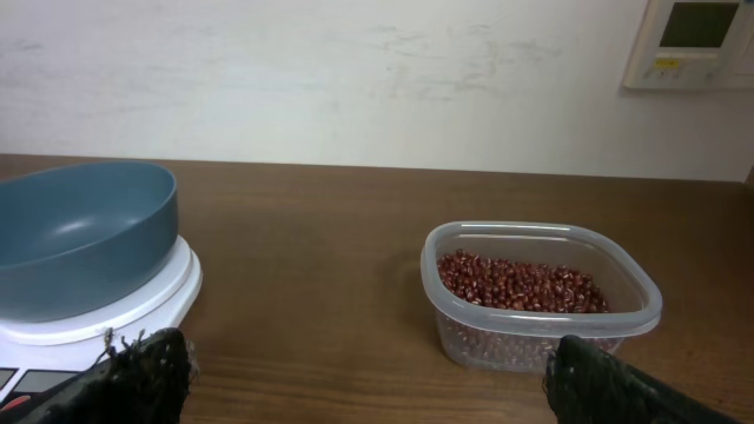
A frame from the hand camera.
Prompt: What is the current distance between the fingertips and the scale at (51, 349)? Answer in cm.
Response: 29.6 cm

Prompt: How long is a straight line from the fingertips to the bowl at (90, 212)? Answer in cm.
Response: 38.3 cm

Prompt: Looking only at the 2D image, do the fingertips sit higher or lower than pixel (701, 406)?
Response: higher

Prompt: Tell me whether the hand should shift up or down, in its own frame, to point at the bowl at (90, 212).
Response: down

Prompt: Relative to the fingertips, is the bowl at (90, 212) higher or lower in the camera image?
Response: higher

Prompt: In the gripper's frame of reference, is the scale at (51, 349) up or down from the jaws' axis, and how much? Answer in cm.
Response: 13.1 cm down

